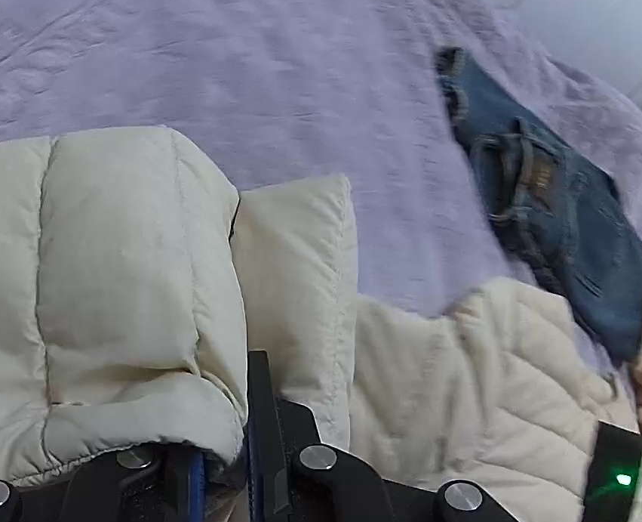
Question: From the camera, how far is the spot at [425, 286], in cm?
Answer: 32 centimeters.

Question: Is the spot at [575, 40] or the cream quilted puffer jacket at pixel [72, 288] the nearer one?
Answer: The cream quilted puffer jacket at pixel [72, 288].

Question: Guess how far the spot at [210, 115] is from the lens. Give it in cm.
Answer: 26 centimeters.

